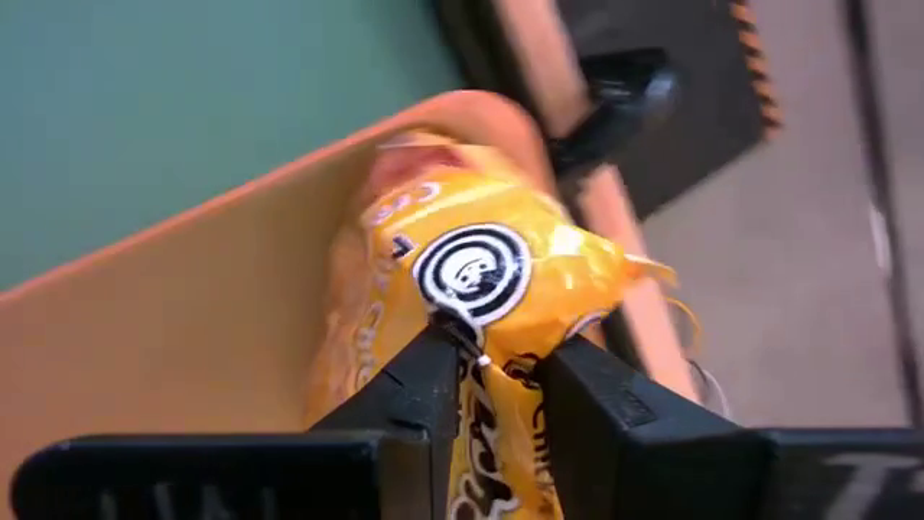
**If I wanted my jaws lined up with the yellow packet at pixel x=477, y=312, how far would I slide sideways? Measure in m. Answer in JSON. Use signs: + is left.**
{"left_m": 0.007}

**For the gripper to line up with the yellow packet at pixel x=477, y=312, what vertical move in the end effector's frame is needed? Measure in m. Answer in JSON. Use signs: + is down.**
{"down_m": -0.016}

